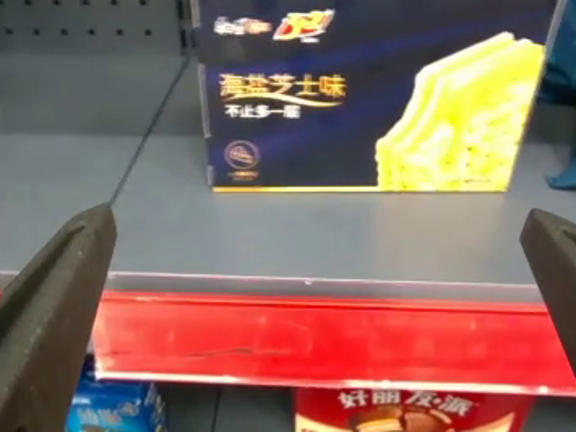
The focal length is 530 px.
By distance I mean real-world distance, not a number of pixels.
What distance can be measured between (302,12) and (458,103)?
3.46 inches

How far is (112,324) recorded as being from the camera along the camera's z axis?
0.230 m

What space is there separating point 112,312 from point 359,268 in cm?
11.0

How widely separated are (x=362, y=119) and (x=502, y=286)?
103 millimetres

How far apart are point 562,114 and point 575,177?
0.098 m

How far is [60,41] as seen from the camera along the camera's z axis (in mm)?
454

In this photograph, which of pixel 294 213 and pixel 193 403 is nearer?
pixel 294 213

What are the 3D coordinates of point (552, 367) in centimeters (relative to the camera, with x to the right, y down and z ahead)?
(11.5, 6.6, 22.8)

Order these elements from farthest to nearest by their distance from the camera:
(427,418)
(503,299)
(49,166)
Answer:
(427,418) → (49,166) → (503,299)

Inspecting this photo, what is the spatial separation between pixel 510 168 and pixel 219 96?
6.11 inches

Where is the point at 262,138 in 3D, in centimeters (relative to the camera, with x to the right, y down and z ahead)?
(-1.3, -3.9, 26.8)

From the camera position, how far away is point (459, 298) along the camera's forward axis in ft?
0.750

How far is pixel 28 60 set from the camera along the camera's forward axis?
441mm

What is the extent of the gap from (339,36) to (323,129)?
46 mm

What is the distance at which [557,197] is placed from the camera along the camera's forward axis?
11.20 inches

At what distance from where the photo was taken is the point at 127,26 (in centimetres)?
44.8

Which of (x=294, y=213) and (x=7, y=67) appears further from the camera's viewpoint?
(x=7, y=67)

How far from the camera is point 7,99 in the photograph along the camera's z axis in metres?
0.380

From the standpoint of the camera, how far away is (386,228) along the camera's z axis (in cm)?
26.2

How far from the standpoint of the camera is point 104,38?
45.3cm

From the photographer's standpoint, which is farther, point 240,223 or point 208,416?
point 208,416

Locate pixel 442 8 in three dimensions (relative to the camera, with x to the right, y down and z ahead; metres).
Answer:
(0.067, -0.091, 0.236)

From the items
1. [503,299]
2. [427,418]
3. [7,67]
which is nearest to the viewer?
[503,299]
